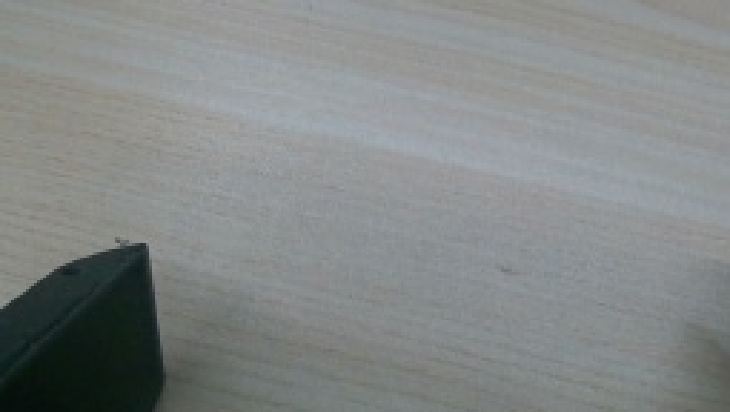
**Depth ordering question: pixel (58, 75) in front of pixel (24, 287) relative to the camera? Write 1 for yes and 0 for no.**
0

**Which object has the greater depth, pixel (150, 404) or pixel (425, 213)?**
pixel (425, 213)

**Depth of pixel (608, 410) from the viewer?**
9.4 centimetres

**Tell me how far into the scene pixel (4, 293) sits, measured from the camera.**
10.9 centimetres

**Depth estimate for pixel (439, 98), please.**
12.6 centimetres

